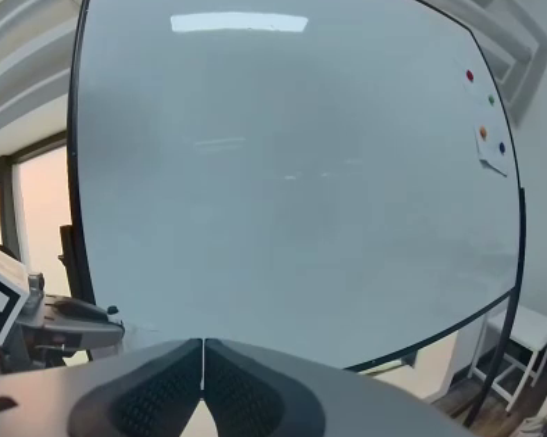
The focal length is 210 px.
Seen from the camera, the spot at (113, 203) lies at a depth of 24.9 cm.
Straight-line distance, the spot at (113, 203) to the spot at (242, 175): 19.8 cm.
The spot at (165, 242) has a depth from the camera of 27.0 cm.
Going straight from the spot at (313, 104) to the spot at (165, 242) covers 31.5 cm.
